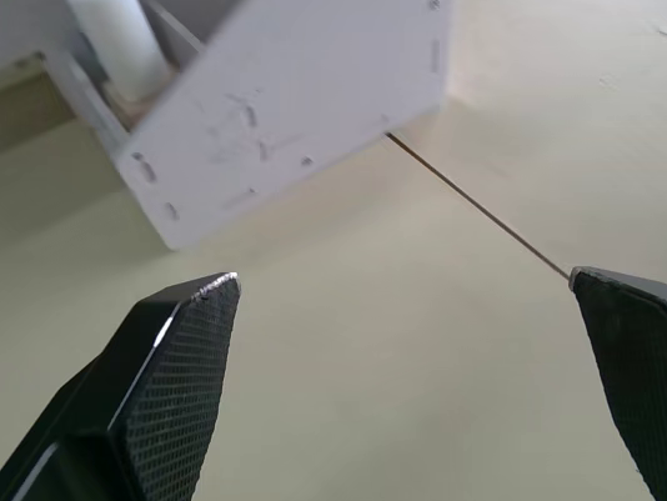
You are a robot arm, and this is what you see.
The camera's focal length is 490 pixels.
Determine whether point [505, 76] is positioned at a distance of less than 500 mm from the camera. yep
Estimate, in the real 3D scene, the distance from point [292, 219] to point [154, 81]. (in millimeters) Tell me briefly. approx 95 mm
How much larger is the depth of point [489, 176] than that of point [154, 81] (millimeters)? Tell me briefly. Something like 49 mm.
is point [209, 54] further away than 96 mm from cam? yep
